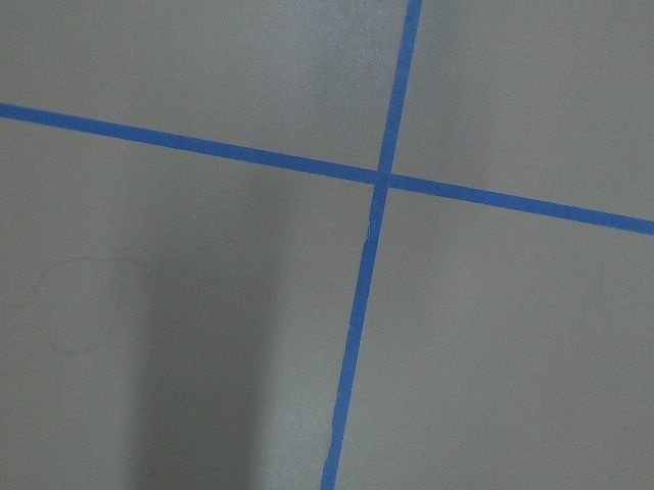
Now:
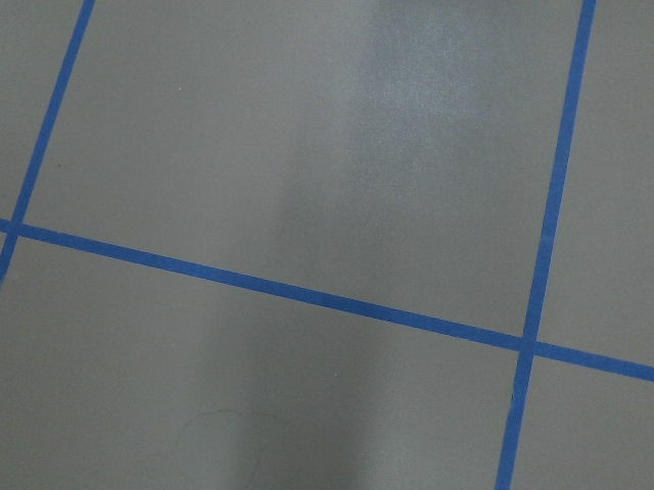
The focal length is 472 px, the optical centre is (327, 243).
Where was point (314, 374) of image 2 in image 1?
[172, 217]
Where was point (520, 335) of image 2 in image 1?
[375, 169]
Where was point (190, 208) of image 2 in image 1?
[30, 52]
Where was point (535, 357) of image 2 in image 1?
[390, 189]
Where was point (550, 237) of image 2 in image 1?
[404, 72]
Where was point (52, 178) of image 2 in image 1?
out of view
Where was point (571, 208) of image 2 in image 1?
[425, 43]
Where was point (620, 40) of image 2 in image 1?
out of view
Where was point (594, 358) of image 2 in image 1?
[444, 188]
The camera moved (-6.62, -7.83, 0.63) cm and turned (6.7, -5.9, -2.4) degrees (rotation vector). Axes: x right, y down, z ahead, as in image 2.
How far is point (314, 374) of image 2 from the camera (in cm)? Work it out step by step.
In image 1: (172, 217)
Lens distortion: small
Corrected for the turn = (172, 217) rotated by (-6.7, 5.9, 2.4) degrees = (224, 267)
Disparity in y = 267 − 374 = -107 px
Pixels from centre = 267 − 243 = 24 px
Depth = (focal length × move down − pixels from centre × move ahead) ÷ disparity = (472 × (-7.83) − 24 × 0.63) ÷ (-107) = (-3695.76 − 15.12) ÷ (-107) = -3710.88 ÷ (-107) = 34.7 cm
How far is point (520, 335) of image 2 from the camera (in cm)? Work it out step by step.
In image 1: (375, 169)
Lens distortion: small
Corrected for the turn = (375, 169) rotated by (-6.7, 5.9, 2.4) degrees = (426, 227)
Disparity in y = 227 − 335 = -108 px
Pixels from centre = 227 − 243 = -16 px
Depth = (focal length × move down − pixels from centre × move ahead) ÷ disparity = (472 × (-7.83) − (-16) × 0.63) ÷ (-108) = (-3695.76 − (-10.08)) ÷ (-108) = -3685.68 ÷ (-108) = 34.1 cm
